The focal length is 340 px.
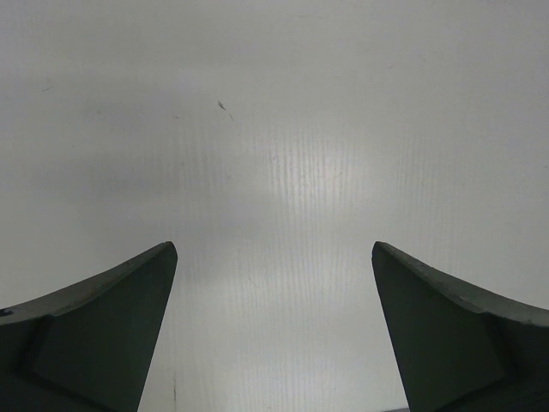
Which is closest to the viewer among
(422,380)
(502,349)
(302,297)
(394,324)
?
(502,349)

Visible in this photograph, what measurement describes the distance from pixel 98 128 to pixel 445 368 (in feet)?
0.801

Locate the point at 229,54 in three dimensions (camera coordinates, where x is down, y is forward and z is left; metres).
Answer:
(-0.119, 0.235, 0.026)

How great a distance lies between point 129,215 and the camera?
0.244 metres

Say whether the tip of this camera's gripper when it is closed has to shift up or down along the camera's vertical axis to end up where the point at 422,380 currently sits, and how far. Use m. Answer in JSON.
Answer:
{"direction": "down", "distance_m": 0.031}

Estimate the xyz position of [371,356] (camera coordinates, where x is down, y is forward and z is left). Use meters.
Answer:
(0.126, 0.296, -0.096)

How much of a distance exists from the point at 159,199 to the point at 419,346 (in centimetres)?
20.1

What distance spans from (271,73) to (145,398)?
0.916 feet

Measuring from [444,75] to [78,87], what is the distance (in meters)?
0.280

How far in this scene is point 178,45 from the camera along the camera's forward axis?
230 millimetres

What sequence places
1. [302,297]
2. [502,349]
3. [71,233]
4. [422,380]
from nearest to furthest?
1. [502,349]
2. [422,380]
3. [71,233]
4. [302,297]

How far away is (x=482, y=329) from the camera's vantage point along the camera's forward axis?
67mm

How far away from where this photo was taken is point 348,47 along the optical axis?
0.246 m

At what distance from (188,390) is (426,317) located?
244mm

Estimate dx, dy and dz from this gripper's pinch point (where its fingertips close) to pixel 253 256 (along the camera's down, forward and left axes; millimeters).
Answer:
(13, 114, 8)

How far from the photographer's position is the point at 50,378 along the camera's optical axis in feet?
0.223

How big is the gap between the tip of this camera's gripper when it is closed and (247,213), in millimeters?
110

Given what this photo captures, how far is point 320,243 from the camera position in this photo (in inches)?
10.60

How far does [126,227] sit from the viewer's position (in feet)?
0.803

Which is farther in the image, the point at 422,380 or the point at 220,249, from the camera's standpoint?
the point at 220,249

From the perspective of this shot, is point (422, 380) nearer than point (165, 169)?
Yes

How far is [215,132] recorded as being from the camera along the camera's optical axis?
0.243 metres

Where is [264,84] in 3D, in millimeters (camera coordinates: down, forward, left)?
(-99, 242, 1)

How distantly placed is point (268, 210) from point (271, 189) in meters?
0.017

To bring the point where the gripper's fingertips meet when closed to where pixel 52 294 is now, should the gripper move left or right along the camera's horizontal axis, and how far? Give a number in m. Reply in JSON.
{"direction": "left", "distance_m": 0.055}

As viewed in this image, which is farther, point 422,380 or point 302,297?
point 302,297

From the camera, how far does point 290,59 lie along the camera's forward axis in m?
0.241
